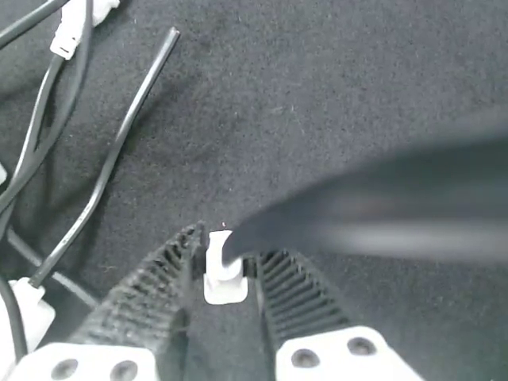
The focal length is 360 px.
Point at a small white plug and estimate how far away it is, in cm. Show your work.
Position in the image: (221, 279)
Edge pixels: (206, 268), (242, 266)
Size in the image = √((242 − 206)² + (268 − 266)²) = 36 px
Physical size ≈ 1.2 cm
Distance = focal length × physical size ÷ size in the image = 360 × 1.2 ÷ 36 = 12.0 cm
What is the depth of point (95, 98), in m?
0.174
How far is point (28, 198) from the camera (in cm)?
17.2
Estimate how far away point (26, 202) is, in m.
0.172
